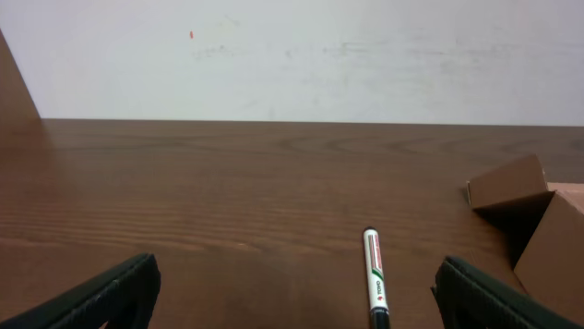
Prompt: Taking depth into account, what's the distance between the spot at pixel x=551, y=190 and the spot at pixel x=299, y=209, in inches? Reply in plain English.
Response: In the real scene, the spot at pixel x=551, y=190 and the spot at pixel x=299, y=209 are separated by 10.0 inches, point to point.

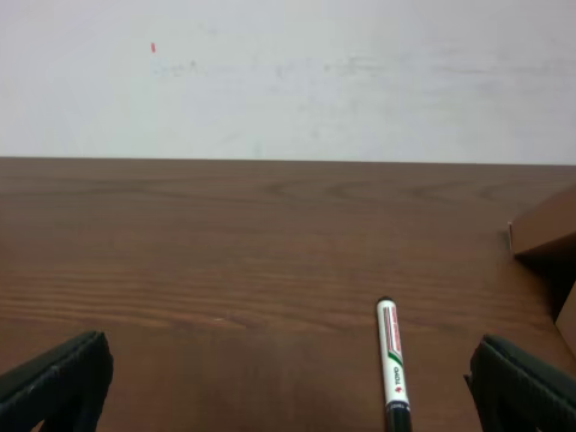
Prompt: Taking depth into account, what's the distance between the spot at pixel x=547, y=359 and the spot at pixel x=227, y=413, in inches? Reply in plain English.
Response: In the real scene, the spot at pixel x=547, y=359 and the spot at pixel x=227, y=413 are separated by 9.6 inches, point to point.

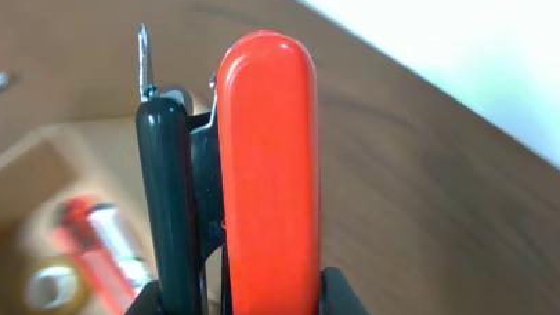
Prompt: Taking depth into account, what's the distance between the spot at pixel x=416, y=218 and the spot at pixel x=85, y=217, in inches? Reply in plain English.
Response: In the real scene, the spot at pixel x=416, y=218 and the spot at pixel x=85, y=217 are separated by 13.2 inches, point to point.

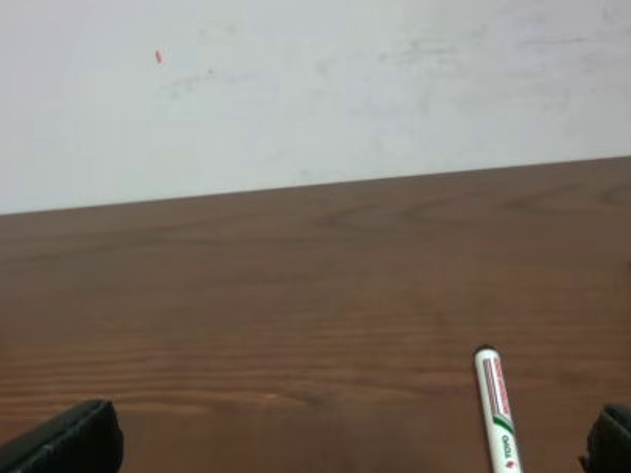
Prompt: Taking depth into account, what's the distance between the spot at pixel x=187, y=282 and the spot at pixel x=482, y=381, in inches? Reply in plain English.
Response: In the real scene, the spot at pixel x=187, y=282 and the spot at pixel x=482, y=381 are separated by 11.2 inches, point to point.

